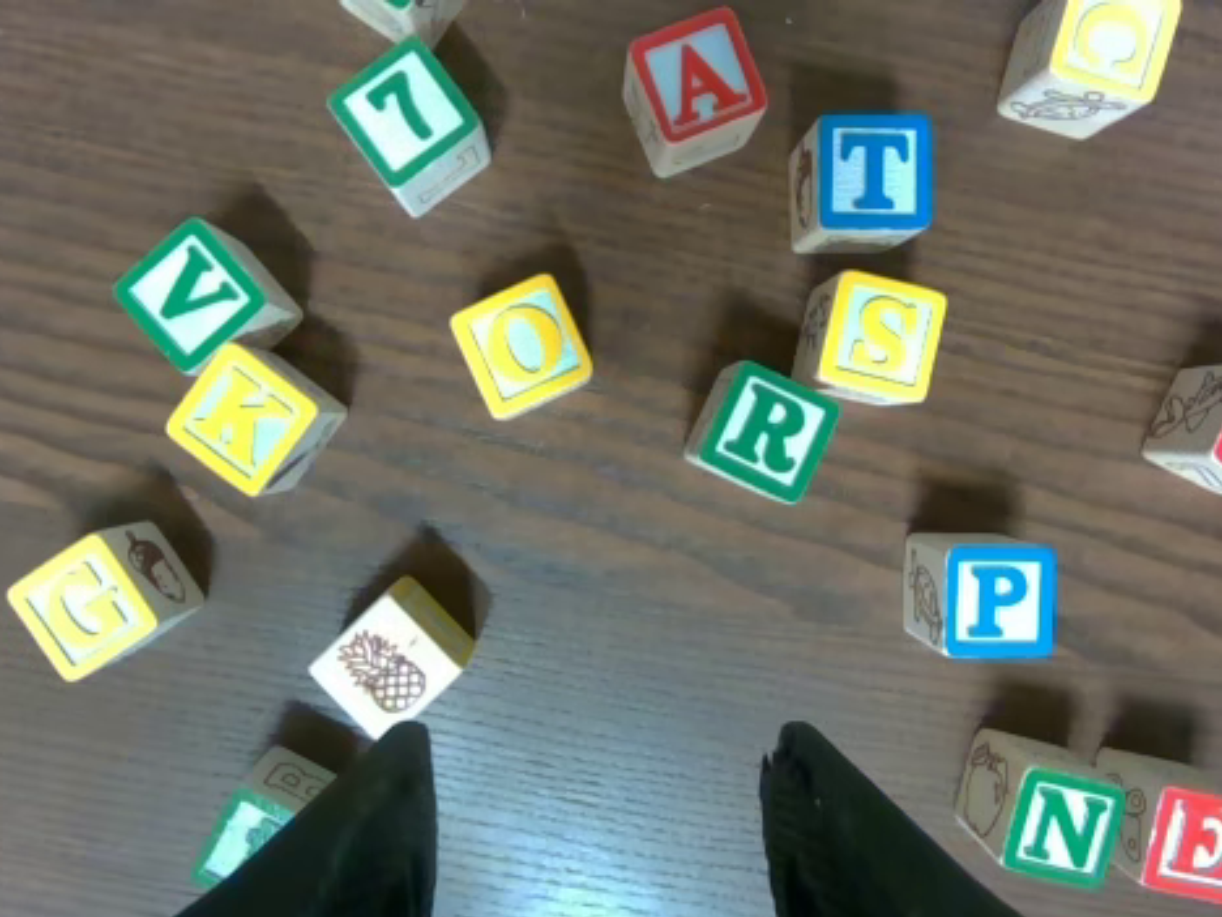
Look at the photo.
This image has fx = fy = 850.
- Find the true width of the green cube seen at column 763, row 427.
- 1.3 in
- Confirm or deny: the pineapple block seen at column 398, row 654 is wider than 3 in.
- No
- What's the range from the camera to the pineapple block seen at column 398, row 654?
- 8.8 in
